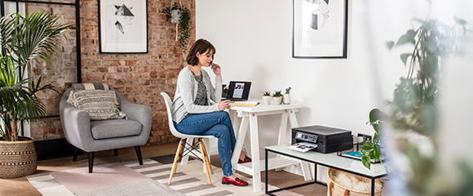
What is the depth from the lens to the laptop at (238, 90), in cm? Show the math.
Opposite edges: (227, 90), (250, 90)
Physical size parallel to the image plane ~ 20.4 cm
Size in pixels = 250 - 227 = 23 px
Focal length ~ 410 px
Depth = focal length * physical size / size in pixels = 410 * 20.4 / 23 = 363.7 cm
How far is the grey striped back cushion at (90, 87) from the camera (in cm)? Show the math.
Opposite edges: (72, 87), (108, 86)
Physical size parallel to the image plane ~ 35.8 cm
Size in pixels = sqrt((108 - 72)**2 + (87 - 86)**2) = 36 px
Depth = focal length * physical size / size in pixels = 410 * 35.8 / 36 = 407.7 cm
